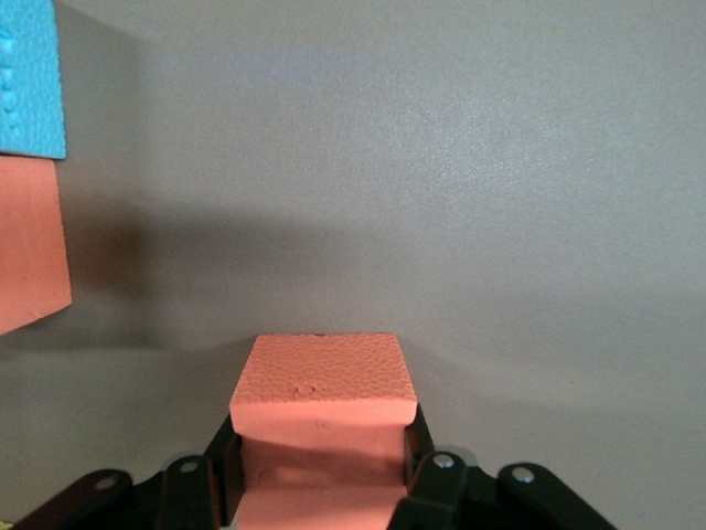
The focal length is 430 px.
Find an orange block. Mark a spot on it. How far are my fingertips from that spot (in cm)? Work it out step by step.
Where the fingertips would meet: at (327, 422), depth ≈ 16.4 cm
Orange block: at (35, 289), depth ≈ 15.9 cm
Ahead = object depth − fingertip depth = 15.9 − 16.4 = -0.5 cm
Right of the fingertips ≈ -10.9 cm
Down from the fingertips ≈ -5.1 cm
Total distance = √(ahead² + right² + down²) = √((-0.5)² + (-10.9)² + (-5.1)²) = 12.0 cm
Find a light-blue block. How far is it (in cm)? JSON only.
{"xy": [30, 85], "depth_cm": 14.9}
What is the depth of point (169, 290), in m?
0.178
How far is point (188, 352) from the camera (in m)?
0.183
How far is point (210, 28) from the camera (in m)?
0.162
